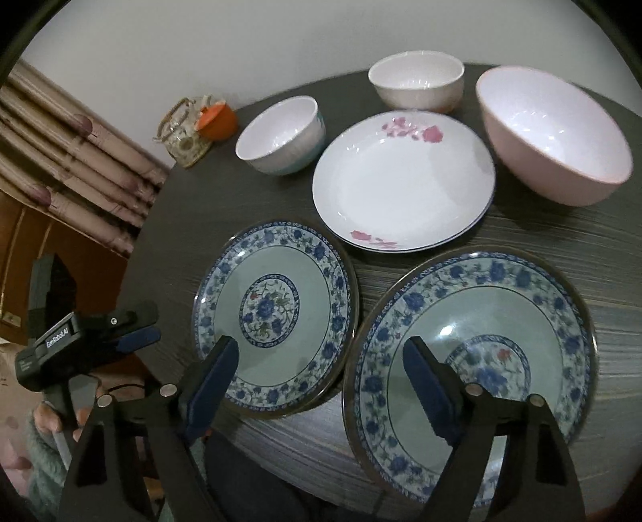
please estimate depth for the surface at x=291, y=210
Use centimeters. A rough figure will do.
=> 27
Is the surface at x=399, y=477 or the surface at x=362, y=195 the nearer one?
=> surface at x=399, y=477
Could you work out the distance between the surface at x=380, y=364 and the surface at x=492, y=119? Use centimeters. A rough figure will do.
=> 19
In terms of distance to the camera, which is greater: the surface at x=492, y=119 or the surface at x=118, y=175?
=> surface at x=118, y=175
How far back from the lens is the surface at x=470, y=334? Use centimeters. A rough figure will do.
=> 15
